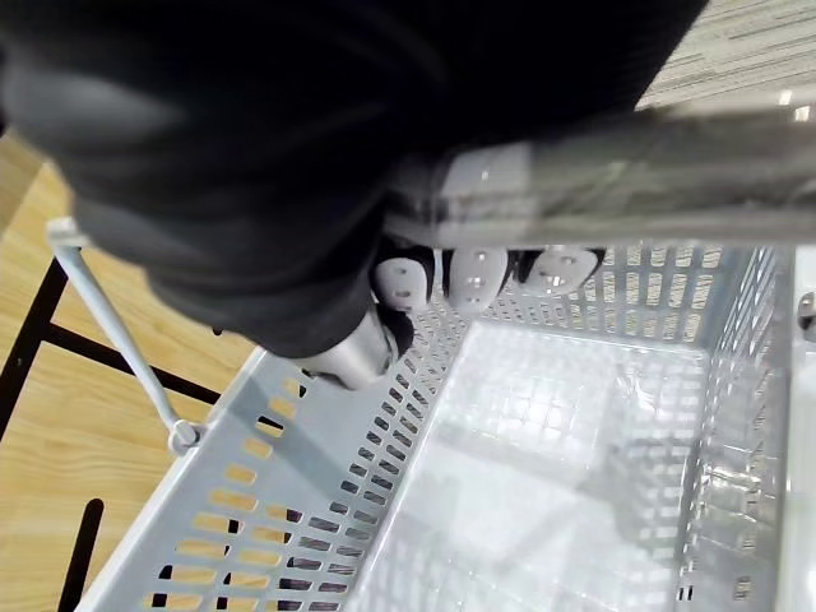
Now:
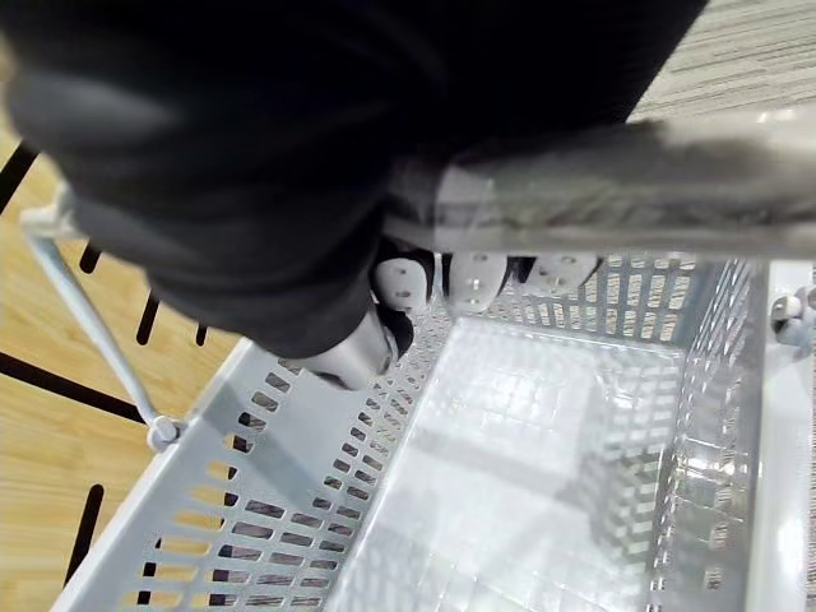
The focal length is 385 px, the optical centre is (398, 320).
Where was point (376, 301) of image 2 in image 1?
on the gripper
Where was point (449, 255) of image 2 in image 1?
on the gripper
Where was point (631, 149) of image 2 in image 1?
on the gripper
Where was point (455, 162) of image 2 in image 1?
on the gripper
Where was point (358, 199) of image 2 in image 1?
on the gripper
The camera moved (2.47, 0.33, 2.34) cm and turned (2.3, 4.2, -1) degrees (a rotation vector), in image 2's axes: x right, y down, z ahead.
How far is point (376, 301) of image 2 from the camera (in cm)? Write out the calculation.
In image 1: it moves with the camera, so can't triangulate
Estimated depth ≈ 10.4 cm
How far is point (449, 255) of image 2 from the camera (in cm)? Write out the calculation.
In image 1: it moves with the camera, so can't triangulate
Estimated depth ≈ 9.0 cm
